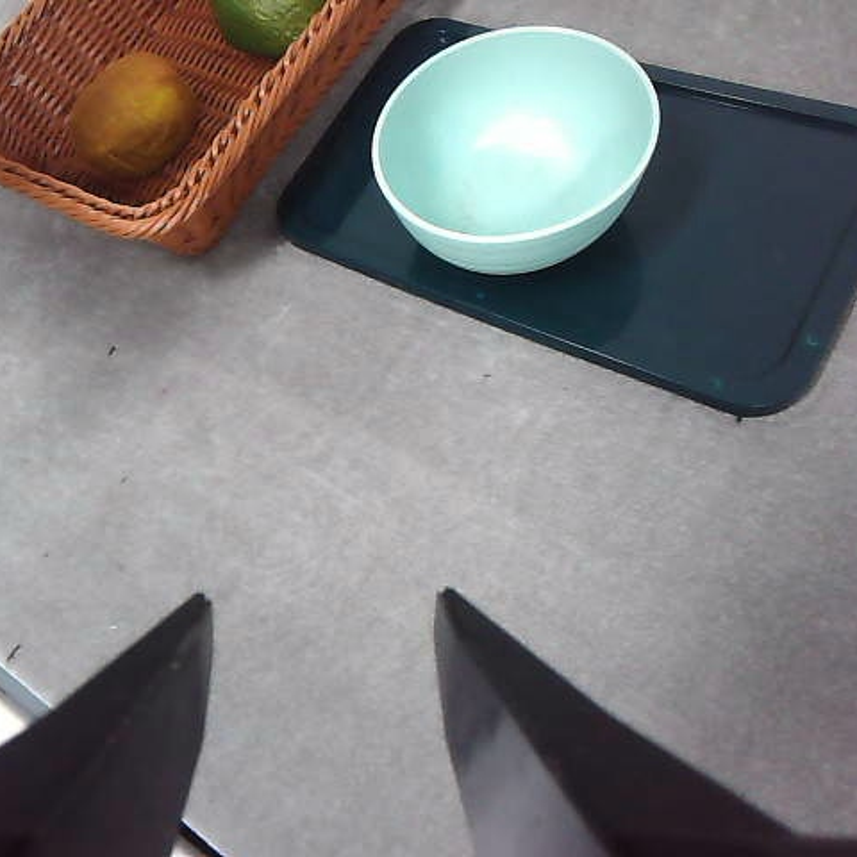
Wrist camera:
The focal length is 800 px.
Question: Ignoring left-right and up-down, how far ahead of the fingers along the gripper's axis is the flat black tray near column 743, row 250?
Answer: 0.256 m

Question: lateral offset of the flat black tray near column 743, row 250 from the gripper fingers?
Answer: 0.187 m right

